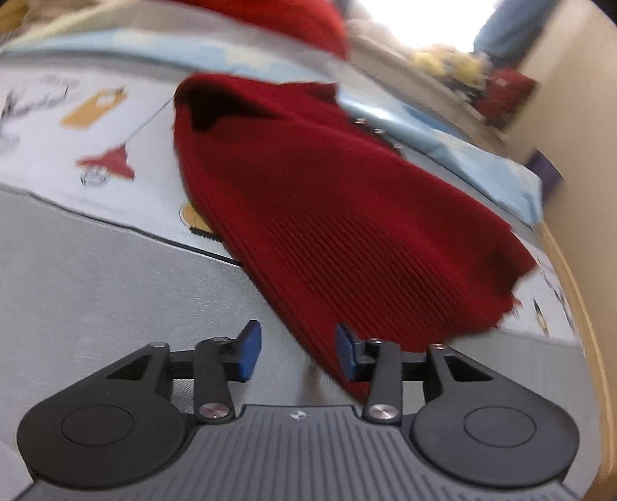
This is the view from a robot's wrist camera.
Need depth of pixel [343, 165] from the camera. I need it in metres.
0.252
Need depth of pixel [152, 244] from the camera. I need it in metres.
0.218
Need depth of pixel [216, 61] from the camera. I need it in metres.
0.472
Need depth of pixel [211, 131] from the camera. I need it in metres.
0.297
